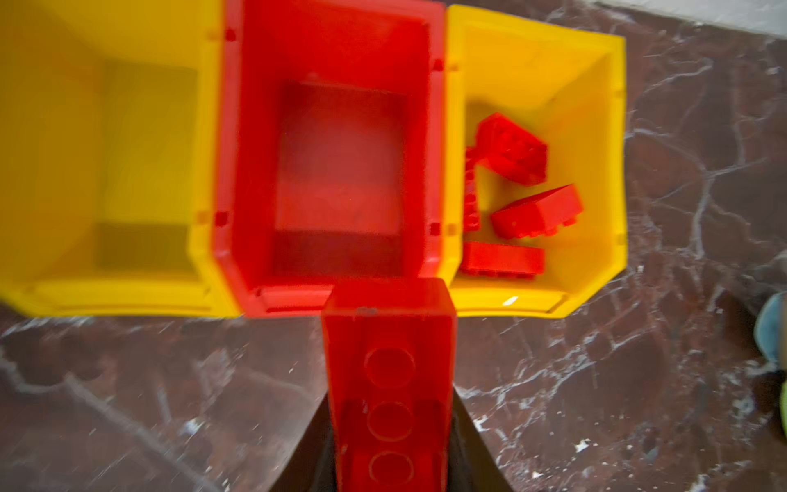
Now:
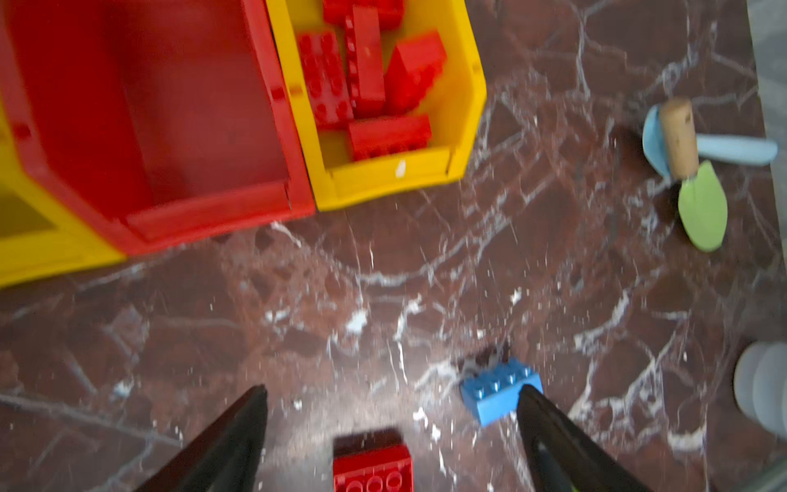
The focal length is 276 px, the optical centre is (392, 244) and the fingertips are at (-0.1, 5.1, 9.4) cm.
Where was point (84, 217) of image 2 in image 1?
[233, 287]
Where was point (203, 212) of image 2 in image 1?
[324, 297]
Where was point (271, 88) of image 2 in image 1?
[431, 222]
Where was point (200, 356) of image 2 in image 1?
[267, 416]
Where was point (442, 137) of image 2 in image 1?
[556, 280]
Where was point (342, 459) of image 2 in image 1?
out of view
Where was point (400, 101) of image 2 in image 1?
[519, 234]
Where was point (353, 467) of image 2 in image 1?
out of view
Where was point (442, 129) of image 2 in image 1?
[558, 272]
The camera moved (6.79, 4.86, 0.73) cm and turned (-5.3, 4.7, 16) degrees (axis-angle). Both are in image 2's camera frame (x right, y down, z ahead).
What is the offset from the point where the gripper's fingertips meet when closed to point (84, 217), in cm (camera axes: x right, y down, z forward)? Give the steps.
In image 1: (233, 287)
Lens distortion: small
With the camera's turn undone = (233, 287) rotated by (5.3, -4.7, -16) degrees = (220, 309)
Disparity in x = 220 - 84 = 136 px
Pixels from centre = 220 - 392 = -172 px
Depth = (focal length * move right - pixels from centre * move ahead) / disparity = (276 * 6.79 - (-172) * 0.73) / 136 = (1874.04 - (-125.56)) / 136 = 1999.6 / 136 = 14.7 cm
Right of the camera = (x - centre x) * depth / focal length = (84 - 392) * 14.7 / 276 = -16.4 cm
Down from the camera = (y - centre y) * depth / focal length = (217 - 244) * 14.7 / 276 = -1.4 cm
Offset = (right, down, depth) - fingertips = (-16.4, -1.4, 14.7) - (-0.1, 5.1, 9.4) = (-16.3, -6.5, 5.3) cm
Would closing now pinch that exact spot? no
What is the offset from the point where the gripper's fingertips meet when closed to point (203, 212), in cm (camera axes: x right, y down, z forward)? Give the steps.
In image 1: (324, 297)
Lens distortion: small
With the camera's turn undone = (324, 297) rotated by (5.3, -4.7, -16) degrees = (315, 292)
Disparity in x = 315 - 203 = 112 px
Pixels from centre = 315 - 392 = -77 px
Depth = (focal length * move right - pixels from centre * move ahead) / disparity = (276 * 6.79 - (-77) * 0.73) / 112 = (1874.04 - (-56.21)) / 112 = 1930.25 / 112 = 17.2 cm
Right of the camera = (x - centre x) * depth / focal length = (203 - 392) * 17.2 / 276 = -11.8 cm
Down from the camera = (y - centre y) * depth / focal length = (212 - 244) * 17.2 / 276 = -2.0 cm
Offset = (right, down, depth) - fingertips = (-11.8, -2.0, 17.2) - (-0.1, 5.1, 9.4) = (-11.7, -7.1, 7.8) cm
Would closing now pinch that exact spot? no
